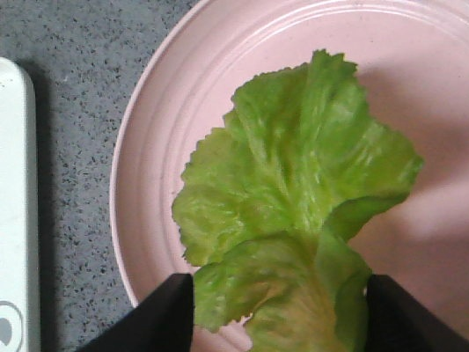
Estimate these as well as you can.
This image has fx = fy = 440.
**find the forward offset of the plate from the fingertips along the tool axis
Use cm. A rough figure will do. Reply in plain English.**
About 8 cm, forward only.

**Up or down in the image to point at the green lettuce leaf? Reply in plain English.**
Head up to aim at the green lettuce leaf.

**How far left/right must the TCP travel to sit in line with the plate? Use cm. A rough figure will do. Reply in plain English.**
Maybe 7 cm right.

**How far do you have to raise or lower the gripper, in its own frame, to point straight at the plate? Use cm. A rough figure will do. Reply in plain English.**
5 cm up.

